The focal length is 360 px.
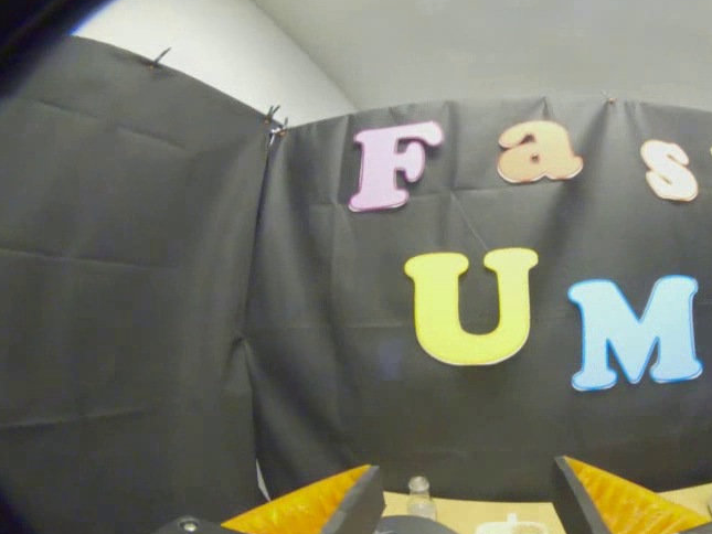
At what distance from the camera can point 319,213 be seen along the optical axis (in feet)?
3.911

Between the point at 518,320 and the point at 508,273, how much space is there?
0.492 ft

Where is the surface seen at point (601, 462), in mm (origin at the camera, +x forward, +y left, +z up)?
(643, -631, -610)

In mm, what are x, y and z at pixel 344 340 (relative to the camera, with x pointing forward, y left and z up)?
(1049, 39, -247)

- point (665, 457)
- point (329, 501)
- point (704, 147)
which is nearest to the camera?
point (329, 501)

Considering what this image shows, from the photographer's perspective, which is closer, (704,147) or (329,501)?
(329,501)

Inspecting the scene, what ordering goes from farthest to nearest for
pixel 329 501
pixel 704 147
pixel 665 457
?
1. pixel 704 147
2. pixel 665 457
3. pixel 329 501

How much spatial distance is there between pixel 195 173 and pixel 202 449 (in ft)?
3.113

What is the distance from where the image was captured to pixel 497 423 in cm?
80.6

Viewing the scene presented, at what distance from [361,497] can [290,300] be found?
1032 millimetres

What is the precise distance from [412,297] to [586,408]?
60.7cm

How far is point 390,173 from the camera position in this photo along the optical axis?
1.108 metres

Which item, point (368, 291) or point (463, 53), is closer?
point (368, 291)

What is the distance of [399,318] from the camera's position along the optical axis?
991 mm

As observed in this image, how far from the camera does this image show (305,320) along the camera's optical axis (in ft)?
3.591

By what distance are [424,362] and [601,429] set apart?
548mm

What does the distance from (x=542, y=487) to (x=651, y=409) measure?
0.408m

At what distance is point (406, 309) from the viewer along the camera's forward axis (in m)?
0.986

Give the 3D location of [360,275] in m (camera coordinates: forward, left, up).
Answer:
(1.073, -0.013, -0.028)

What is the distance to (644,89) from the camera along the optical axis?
1.782 m

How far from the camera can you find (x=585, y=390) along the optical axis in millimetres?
718

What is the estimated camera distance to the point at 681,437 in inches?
21.30

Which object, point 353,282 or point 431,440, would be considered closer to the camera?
point 431,440
